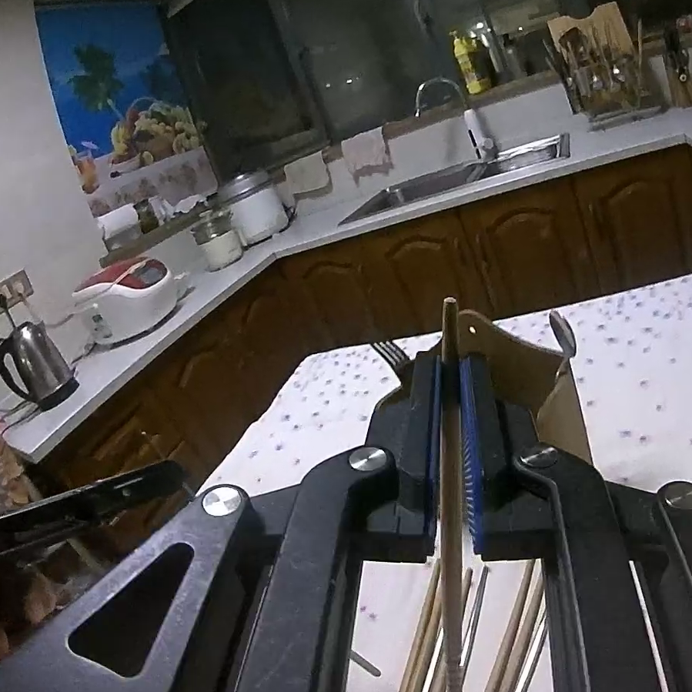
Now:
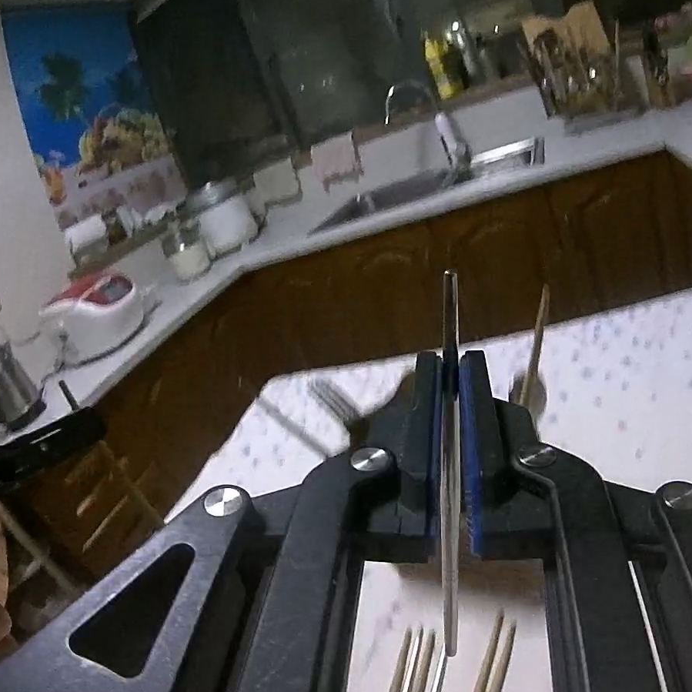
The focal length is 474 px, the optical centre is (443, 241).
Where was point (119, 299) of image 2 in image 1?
[153, 284]
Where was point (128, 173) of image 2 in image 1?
[160, 164]
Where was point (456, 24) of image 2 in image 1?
[481, 23]
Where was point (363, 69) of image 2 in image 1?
[392, 65]
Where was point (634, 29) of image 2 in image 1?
[657, 29]
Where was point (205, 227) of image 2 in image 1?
[237, 216]
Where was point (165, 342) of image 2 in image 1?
[198, 325]
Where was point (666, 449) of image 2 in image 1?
[685, 403]
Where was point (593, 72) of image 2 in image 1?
[616, 70]
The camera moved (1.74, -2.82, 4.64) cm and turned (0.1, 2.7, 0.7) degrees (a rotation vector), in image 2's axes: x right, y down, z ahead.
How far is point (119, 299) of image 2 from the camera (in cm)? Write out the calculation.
Same point in image 1: (153, 284)
Lens distortion: too large to triangulate
Depth by eye ≈ 104.7 cm
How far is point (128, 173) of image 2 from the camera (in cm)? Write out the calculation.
Same point in image 1: (160, 164)
Lens distortion: too large to triangulate
Depth by eye ≈ 170.4 cm
